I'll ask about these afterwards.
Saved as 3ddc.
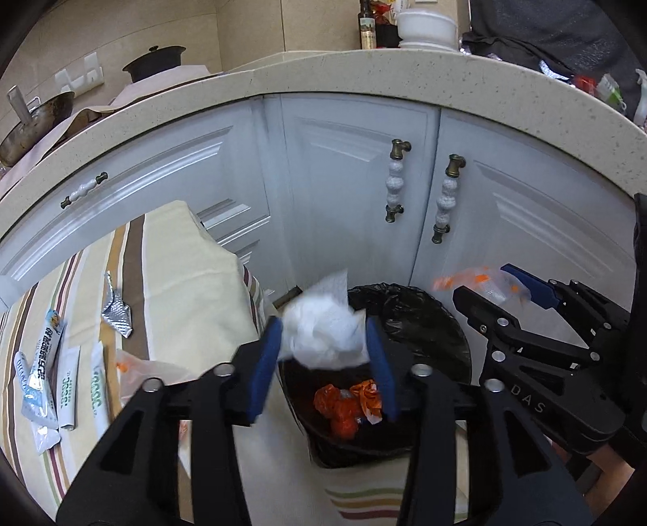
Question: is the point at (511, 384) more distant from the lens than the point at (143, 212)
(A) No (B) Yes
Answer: A

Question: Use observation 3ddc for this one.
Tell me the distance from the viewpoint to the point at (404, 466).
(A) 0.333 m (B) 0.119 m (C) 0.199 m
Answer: C

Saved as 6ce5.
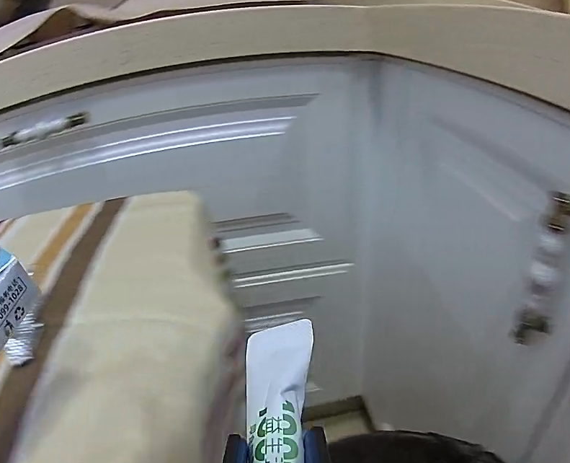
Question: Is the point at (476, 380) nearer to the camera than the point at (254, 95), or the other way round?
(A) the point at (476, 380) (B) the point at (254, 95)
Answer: A

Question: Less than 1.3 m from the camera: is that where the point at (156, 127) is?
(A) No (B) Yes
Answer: B

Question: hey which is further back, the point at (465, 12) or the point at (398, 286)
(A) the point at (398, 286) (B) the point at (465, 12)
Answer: A

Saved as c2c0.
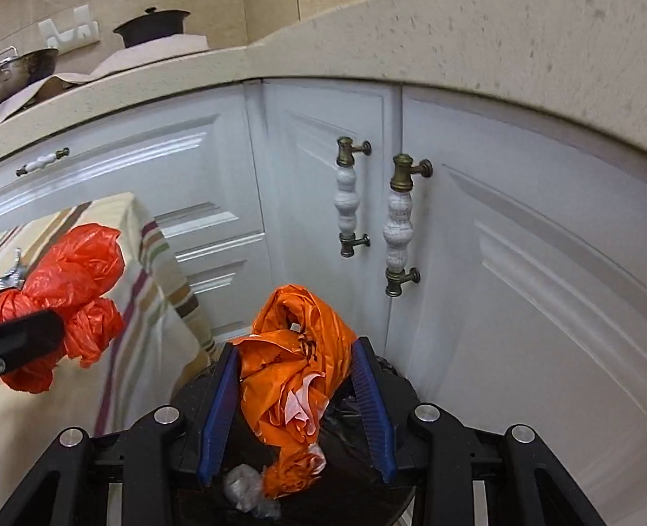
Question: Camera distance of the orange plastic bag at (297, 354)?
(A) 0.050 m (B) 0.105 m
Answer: B

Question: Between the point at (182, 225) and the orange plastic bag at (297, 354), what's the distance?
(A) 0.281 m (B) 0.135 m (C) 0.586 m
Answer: C

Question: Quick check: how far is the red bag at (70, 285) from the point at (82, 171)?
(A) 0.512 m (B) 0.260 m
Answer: A

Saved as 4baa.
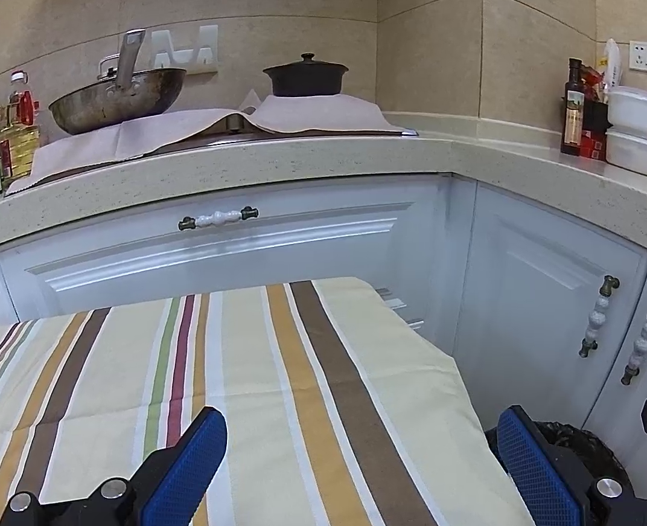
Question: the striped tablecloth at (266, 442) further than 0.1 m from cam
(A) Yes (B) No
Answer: A

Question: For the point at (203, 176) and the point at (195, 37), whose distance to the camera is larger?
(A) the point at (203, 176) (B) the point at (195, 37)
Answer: B

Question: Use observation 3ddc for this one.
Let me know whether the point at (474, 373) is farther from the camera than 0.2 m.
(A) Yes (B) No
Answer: A

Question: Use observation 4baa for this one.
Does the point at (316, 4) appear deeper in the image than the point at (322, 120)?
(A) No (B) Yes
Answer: B

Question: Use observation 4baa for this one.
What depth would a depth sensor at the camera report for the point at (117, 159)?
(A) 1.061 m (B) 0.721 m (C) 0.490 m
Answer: C

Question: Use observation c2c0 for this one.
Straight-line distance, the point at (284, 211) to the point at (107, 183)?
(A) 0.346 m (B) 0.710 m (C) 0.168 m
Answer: A

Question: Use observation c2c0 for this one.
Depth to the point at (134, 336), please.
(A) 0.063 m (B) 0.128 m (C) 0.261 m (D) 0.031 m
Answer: C

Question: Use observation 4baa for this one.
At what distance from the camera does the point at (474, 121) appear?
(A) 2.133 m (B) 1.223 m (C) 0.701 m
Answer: C

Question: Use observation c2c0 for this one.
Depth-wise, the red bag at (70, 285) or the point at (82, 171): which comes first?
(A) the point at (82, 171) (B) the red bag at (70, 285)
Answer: B

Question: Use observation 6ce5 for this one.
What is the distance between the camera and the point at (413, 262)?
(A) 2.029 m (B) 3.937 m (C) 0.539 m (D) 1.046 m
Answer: C

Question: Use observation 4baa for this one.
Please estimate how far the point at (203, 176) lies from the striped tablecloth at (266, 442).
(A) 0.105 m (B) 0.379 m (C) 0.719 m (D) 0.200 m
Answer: B

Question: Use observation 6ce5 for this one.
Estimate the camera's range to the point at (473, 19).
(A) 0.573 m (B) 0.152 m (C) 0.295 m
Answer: C

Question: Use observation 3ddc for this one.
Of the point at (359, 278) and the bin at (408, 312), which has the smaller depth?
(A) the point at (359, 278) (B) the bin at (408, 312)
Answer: B

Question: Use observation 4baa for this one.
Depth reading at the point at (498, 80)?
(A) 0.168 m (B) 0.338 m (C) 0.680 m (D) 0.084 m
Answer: C

